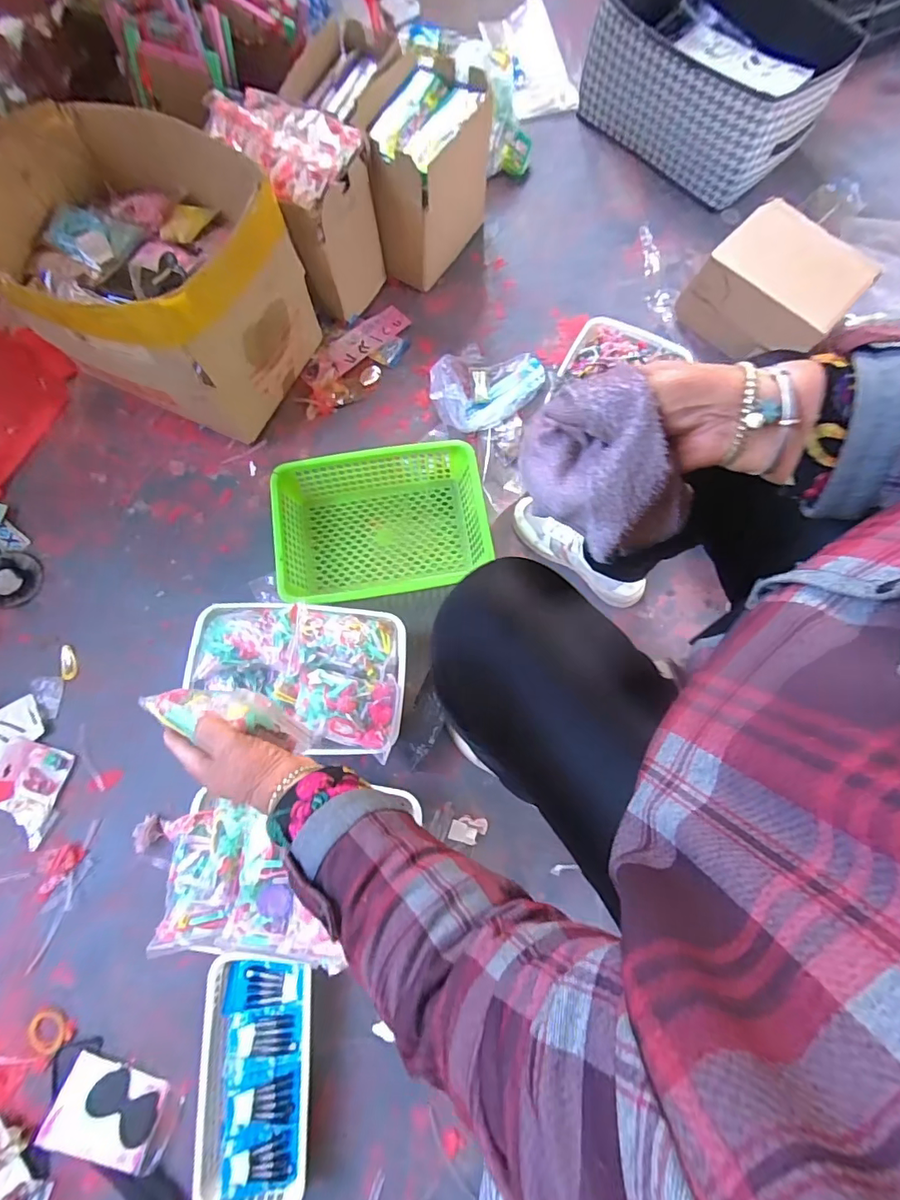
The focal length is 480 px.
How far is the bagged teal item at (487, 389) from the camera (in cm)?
87.3
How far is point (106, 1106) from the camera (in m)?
0.600
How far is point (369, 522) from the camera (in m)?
0.748
